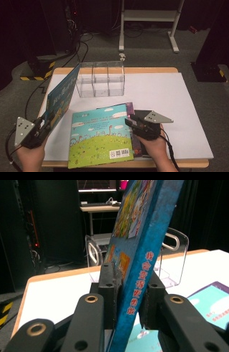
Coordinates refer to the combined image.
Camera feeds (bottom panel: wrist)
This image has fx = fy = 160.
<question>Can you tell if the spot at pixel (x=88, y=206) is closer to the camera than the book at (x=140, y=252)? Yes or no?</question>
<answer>no</answer>
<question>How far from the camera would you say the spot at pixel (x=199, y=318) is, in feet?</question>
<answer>0.2</answer>
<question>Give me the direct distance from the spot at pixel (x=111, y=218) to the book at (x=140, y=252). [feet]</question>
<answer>6.8</answer>
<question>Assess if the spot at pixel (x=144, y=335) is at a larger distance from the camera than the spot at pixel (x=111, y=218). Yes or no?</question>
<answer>no</answer>
